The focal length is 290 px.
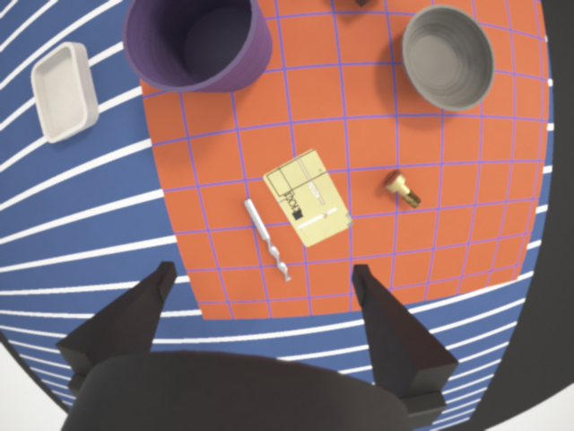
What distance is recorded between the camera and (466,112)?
0.227m

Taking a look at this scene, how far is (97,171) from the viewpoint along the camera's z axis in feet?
0.863

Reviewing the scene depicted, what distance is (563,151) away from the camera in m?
1.086

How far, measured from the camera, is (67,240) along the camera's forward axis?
0.988 feet

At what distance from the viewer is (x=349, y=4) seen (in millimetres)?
195

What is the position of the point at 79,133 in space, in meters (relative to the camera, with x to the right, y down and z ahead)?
(-0.227, -0.090, 0.245)

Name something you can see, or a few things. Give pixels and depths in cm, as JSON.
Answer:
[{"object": "tray", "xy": [65, 92], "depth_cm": 22.3}, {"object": "card", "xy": [308, 197], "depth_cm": 26.7}, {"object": "mug", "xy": [196, 44], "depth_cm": 20.9}, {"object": "bowl", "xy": [447, 57], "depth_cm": 20.4}, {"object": "bolt", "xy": [398, 185], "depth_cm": 23.6}]

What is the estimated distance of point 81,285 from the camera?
1.087 ft

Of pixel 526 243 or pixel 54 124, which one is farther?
pixel 526 243

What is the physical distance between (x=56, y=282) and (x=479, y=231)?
58.9cm

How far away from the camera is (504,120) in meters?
0.225

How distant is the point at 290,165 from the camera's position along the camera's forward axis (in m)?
0.255

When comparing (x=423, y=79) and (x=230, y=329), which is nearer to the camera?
(x=423, y=79)

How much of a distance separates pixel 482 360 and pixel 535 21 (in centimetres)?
51.8

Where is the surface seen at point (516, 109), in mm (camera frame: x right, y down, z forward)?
(243, -112, 219)

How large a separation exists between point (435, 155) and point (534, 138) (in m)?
0.142

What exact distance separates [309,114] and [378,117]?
0.204 ft
